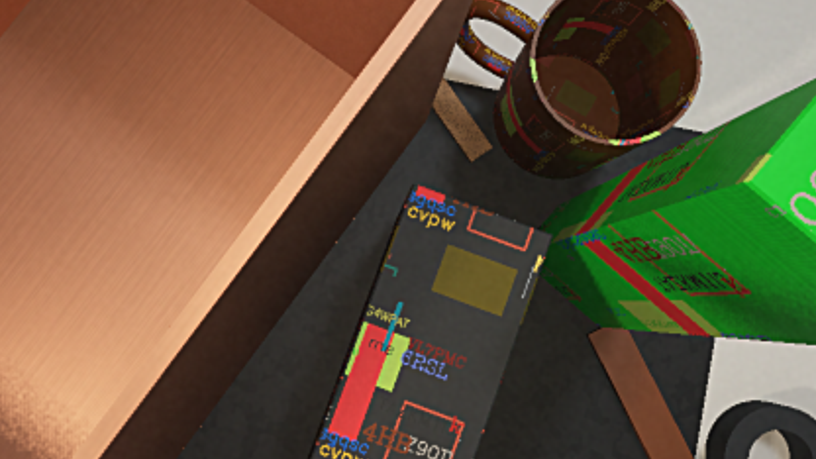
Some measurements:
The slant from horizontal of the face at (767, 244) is 90 deg.
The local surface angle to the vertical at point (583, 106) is 90 deg.
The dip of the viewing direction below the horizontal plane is 82 deg.
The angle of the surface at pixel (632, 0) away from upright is 0 deg.
